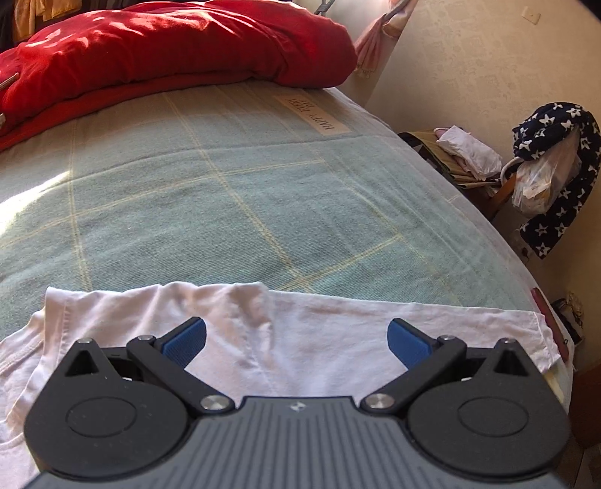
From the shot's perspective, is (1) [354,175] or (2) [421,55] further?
(2) [421,55]

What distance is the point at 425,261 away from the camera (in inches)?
12.00

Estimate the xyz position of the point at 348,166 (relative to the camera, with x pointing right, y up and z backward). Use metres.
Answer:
(0.073, 0.125, -0.384)

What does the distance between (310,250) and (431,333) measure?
14.0 centimetres

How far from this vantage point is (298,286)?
0.227 meters

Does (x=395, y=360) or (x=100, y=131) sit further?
(x=100, y=131)

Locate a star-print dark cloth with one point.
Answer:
(566, 202)

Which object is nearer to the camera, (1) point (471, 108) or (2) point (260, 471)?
(2) point (260, 471)

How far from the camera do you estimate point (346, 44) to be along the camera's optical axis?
0.506 m

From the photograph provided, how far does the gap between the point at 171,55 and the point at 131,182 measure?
0.883 ft

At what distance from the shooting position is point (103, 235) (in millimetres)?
199

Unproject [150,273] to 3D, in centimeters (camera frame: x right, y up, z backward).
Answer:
(-11.2, -1.5, -19.3)

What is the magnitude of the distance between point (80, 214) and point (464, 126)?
1.544m

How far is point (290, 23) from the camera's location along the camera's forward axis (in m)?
0.457

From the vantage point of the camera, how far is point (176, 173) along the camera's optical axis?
0.873 ft

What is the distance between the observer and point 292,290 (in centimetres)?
22.2

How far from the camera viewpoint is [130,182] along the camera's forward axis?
0.794ft

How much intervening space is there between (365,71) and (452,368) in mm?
1918
